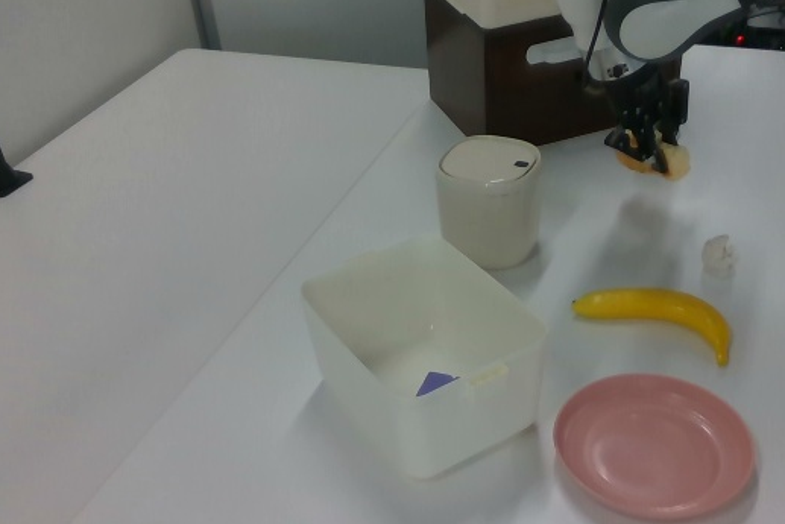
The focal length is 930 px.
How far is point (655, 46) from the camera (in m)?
0.990
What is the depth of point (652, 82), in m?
1.159
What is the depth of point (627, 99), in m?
1.169
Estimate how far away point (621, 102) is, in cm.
117.8
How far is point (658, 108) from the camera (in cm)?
120.8
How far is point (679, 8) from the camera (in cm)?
95.9
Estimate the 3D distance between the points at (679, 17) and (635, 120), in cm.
24.8
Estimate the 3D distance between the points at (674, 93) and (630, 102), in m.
0.091
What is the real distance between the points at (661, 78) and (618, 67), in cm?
7.6
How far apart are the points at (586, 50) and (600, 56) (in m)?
0.019
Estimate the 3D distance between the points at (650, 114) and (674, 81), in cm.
6.6
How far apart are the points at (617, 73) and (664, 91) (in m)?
0.114
